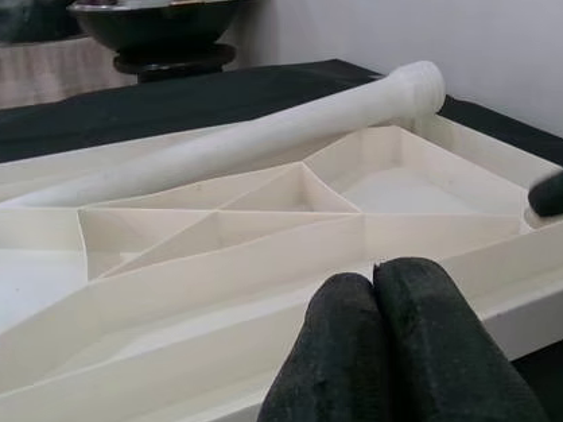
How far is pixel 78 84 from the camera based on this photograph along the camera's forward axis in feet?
4.119

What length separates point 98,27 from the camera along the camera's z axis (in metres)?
1.034

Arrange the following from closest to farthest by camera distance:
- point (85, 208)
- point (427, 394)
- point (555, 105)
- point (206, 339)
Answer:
1. point (427, 394)
2. point (206, 339)
3. point (85, 208)
4. point (555, 105)

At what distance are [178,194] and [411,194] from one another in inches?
6.77

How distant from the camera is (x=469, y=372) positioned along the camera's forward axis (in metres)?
0.063

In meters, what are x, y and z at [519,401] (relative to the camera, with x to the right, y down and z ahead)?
(0.027, 0.022, 0.060)

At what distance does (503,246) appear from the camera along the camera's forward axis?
270mm

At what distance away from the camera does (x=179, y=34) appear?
1.047 m

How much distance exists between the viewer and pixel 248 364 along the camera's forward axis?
24.4 cm

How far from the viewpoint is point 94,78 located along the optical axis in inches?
49.79

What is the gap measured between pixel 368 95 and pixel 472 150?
3.87 inches

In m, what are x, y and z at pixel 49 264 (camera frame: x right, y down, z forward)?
(-0.140, 0.033, 0.352)

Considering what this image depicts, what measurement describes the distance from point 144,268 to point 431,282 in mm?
230

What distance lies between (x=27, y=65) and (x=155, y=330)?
108.5cm

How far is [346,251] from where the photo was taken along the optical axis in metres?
0.326

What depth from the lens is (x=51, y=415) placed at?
22.2cm

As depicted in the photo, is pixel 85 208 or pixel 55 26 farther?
pixel 55 26

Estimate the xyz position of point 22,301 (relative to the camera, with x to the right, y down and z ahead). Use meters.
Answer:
(-0.142, 0.050, 0.319)

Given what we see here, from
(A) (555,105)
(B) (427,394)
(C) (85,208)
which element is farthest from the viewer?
(A) (555,105)

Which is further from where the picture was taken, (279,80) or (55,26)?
(55,26)

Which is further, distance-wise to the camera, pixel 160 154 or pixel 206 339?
pixel 160 154

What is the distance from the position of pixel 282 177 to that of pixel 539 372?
0.738 ft
